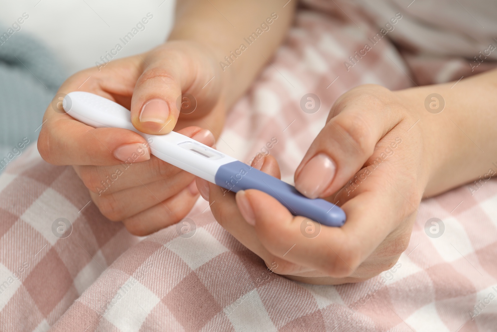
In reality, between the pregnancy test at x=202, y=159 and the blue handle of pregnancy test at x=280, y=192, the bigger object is the pregnancy test.
